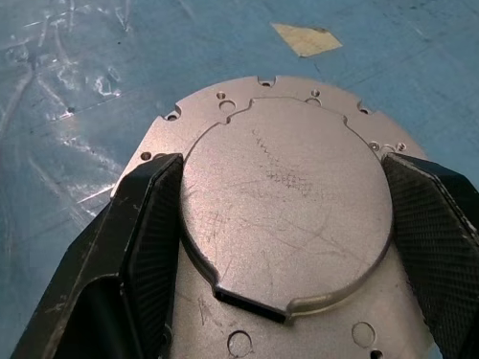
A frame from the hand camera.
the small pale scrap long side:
2.9 cm
